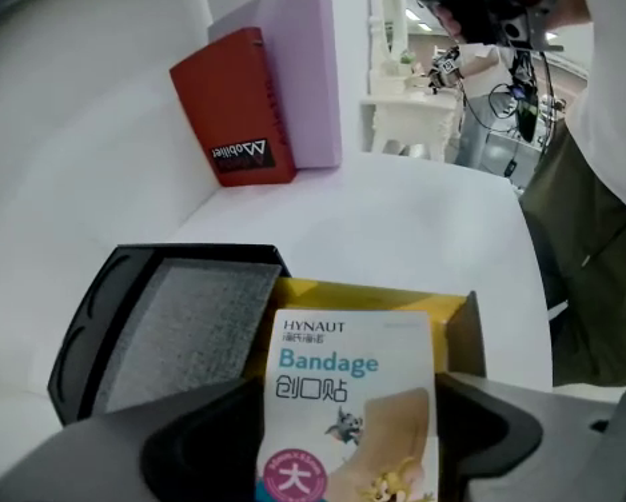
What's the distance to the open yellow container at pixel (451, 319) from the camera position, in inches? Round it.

5

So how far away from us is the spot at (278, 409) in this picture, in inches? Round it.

3

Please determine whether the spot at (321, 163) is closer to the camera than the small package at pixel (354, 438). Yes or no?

no

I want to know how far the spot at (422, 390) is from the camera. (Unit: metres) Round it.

0.07

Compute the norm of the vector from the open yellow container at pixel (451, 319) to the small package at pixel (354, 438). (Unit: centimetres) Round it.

12

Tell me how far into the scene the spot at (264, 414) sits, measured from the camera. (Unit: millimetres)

80

